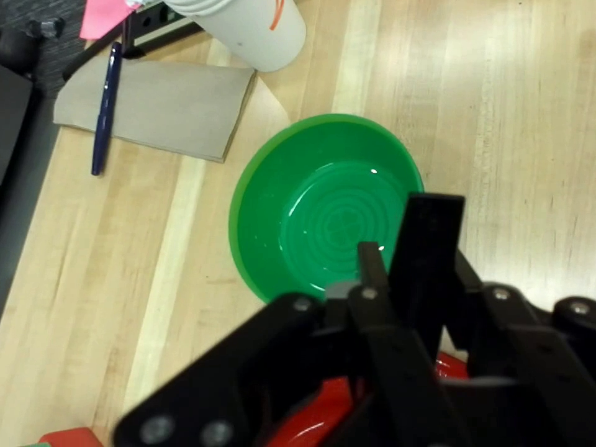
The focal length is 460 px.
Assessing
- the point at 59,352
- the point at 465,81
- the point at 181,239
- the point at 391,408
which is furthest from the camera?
the point at 59,352

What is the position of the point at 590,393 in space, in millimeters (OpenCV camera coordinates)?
(52, 30, 78)

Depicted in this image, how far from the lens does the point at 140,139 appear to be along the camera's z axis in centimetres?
43.0

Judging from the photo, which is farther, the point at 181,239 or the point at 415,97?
the point at 181,239

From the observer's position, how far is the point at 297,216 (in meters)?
0.310

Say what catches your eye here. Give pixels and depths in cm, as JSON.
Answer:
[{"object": "dark handle", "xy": [103, 112], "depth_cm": 45.0}]

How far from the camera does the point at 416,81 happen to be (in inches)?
12.48

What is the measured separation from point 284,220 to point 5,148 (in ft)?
8.587

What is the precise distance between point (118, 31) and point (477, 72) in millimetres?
356

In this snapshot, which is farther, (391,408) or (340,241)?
(340,241)

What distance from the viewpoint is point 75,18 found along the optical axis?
2.577m

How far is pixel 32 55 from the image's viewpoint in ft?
8.546

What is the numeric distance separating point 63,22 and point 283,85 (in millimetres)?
2779

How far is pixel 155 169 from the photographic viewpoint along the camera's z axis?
1.372 feet

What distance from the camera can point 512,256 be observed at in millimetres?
258

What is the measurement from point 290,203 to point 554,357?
0.229 metres

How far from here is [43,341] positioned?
1.423ft

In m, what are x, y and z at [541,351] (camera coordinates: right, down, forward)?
(0.051, 0.027, 0.092)
